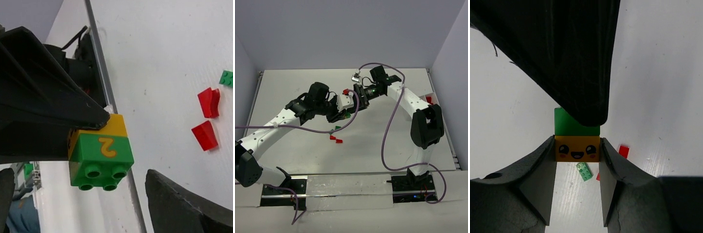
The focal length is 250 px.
For alignment with the green brick at (101, 158), would you move the gripper left or right?
A: right
B: left
A
the depth at the green brick at (101, 158)?
A: 14 cm
B: 23 cm
A
